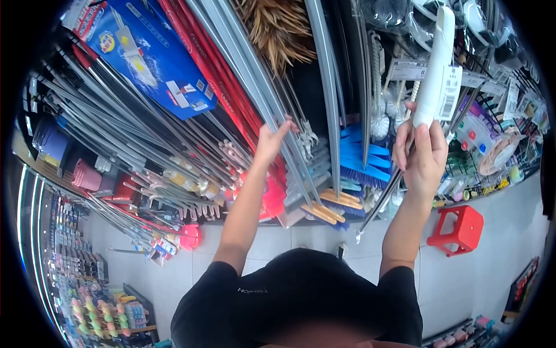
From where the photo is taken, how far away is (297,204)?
1.031 m

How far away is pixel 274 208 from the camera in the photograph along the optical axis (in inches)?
41.33

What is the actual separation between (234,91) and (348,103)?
50.4 centimetres

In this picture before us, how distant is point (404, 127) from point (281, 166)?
830 mm

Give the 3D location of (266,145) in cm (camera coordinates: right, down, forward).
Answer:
(-4.0, -7.2, 43.3)

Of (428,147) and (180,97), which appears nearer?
(428,147)

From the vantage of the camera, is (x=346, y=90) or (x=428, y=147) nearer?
(x=428, y=147)

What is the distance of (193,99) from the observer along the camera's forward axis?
411mm

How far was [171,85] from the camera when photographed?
33.9cm

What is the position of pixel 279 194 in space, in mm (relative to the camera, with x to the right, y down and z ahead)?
(-23, 110, 1019)

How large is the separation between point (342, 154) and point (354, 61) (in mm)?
437

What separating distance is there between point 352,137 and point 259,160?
534 millimetres

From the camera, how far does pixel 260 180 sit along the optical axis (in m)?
0.452

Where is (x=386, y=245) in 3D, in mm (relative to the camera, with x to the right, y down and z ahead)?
(247, 167, 349)

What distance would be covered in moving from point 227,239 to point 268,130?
29.7cm

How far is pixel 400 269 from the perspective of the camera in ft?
1.010

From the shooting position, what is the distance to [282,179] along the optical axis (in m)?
0.976

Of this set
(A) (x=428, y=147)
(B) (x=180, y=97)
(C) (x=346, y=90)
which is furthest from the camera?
(C) (x=346, y=90)

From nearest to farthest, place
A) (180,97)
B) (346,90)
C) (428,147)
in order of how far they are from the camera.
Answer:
(428,147) < (180,97) < (346,90)

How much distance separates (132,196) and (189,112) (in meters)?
1.269

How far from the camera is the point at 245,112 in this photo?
58.9cm

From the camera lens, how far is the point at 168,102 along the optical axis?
408 millimetres
